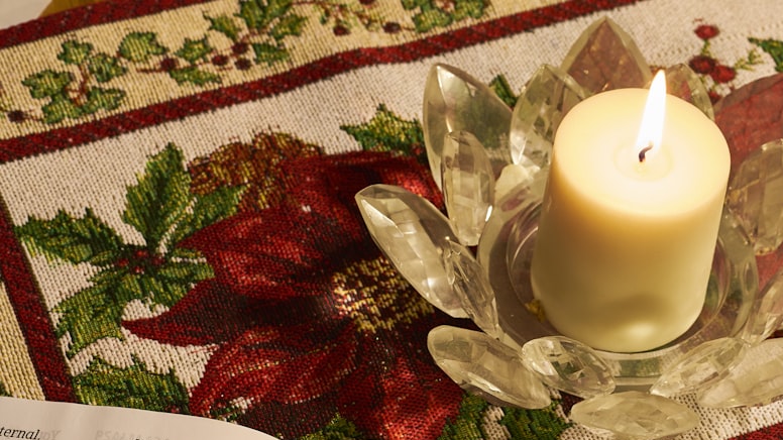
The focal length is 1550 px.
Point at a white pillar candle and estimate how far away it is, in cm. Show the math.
Pixel: (630, 220)
Edge pixels: (605, 349), (658, 79)
Apparent size = sqrt((658 - 605)**2 + (349 - 79)**2) = 275 px
True size ~ 7.3 cm
Depth = focal length * true size / apparent size = 1550 * 7.3 / 275 = 41.1 cm
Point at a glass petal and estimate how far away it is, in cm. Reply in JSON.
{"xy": [772, 372], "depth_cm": 41.8}
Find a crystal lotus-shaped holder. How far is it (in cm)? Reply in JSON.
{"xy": [507, 225], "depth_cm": 46.0}
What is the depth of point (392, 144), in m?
0.504
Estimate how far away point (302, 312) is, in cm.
47.0
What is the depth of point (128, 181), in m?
0.491
